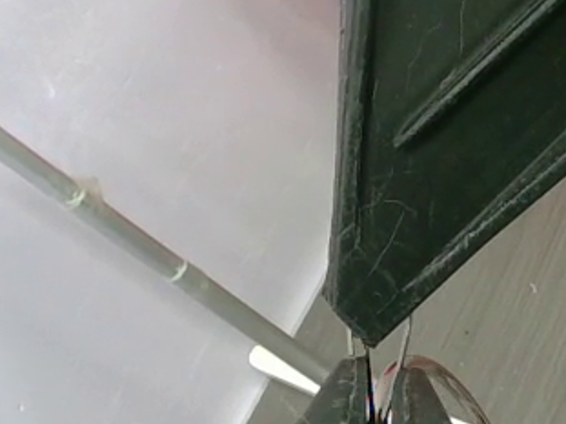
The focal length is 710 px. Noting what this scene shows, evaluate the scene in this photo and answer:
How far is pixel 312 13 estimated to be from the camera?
0.913 metres

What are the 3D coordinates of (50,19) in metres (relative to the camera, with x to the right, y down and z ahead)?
(-0.220, -0.183, 0.748)

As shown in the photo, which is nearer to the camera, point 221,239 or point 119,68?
point 119,68

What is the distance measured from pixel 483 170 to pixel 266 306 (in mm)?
779

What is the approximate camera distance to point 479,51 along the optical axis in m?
0.126

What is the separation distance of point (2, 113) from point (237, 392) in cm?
40.1

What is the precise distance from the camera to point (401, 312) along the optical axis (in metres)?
0.129

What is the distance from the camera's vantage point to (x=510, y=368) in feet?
2.051

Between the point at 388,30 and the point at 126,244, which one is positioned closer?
the point at 388,30

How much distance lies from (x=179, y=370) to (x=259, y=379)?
0.102 meters

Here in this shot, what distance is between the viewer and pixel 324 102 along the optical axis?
0.930m

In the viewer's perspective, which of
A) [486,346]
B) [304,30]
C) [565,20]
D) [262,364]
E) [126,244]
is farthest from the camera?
[304,30]

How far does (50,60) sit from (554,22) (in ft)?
2.260

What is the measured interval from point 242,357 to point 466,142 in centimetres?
77.9

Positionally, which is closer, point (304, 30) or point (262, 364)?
point (262, 364)

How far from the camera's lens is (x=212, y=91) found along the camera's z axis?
2.769ft

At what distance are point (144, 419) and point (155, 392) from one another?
3.3 cm

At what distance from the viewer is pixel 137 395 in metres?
0.808

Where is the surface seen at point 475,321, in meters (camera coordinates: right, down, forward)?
(0.193, 0.108, 0.689)

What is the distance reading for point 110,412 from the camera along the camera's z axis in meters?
0.792

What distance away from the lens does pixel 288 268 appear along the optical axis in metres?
0.909

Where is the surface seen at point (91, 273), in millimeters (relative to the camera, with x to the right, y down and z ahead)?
(-197, 67, 778)

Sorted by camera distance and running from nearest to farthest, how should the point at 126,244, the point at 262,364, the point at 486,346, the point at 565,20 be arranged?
1. the point at 565,20
2. the point at 126,244
3. the point at 486,346
4. the point at 262,364
